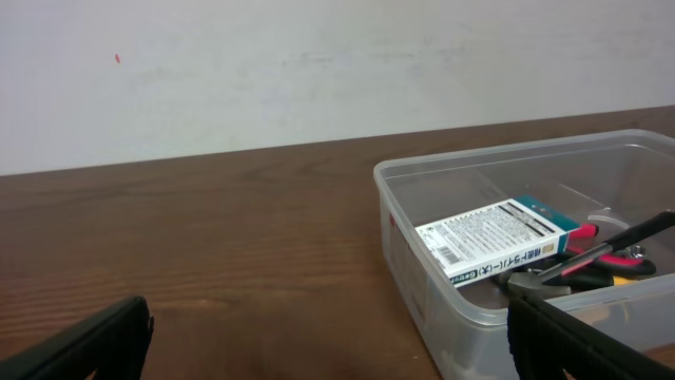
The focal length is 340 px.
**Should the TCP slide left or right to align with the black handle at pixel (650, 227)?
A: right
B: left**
A

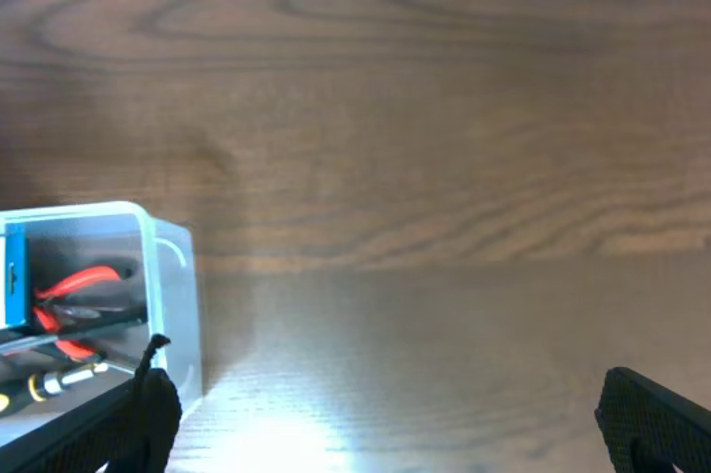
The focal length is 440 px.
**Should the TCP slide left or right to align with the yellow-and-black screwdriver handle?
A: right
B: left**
B

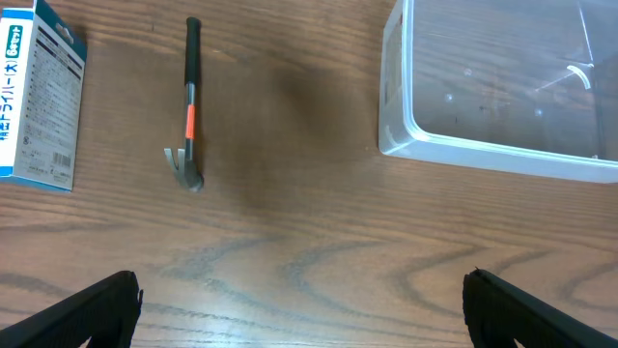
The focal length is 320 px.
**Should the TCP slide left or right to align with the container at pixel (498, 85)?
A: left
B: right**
B

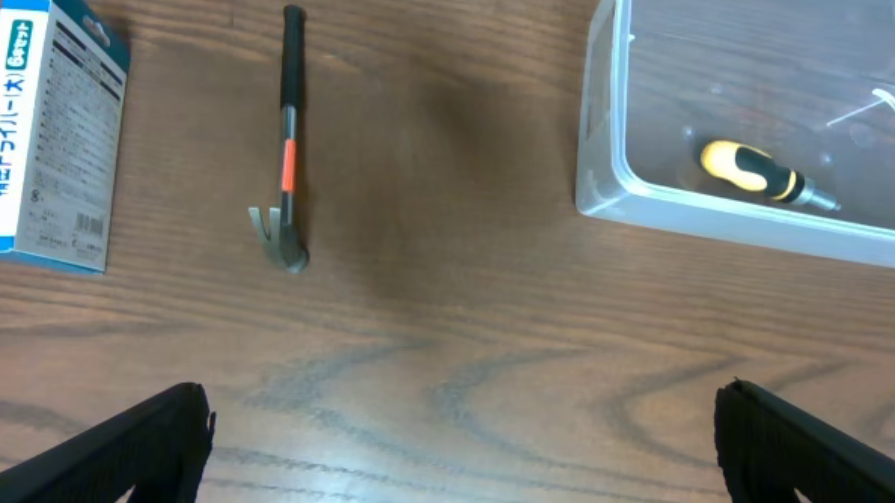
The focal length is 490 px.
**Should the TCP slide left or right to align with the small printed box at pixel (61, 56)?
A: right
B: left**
B

